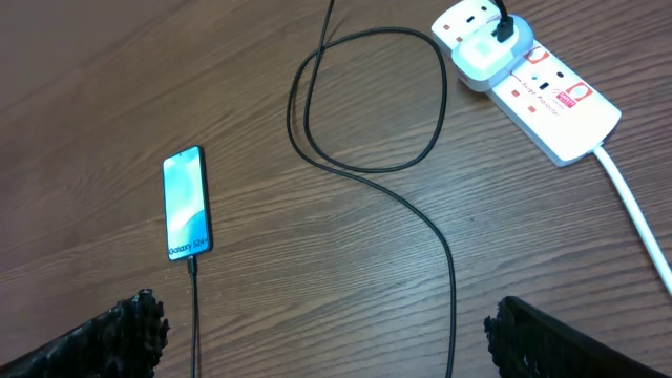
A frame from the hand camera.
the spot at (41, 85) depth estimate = 73.0 centimeters
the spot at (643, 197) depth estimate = 29.6 centimeters
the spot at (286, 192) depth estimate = 43.6 centimeters
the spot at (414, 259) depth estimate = 35.9 centimeters
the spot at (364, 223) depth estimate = 38.8 centimeters
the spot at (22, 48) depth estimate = 79.2 centimeters
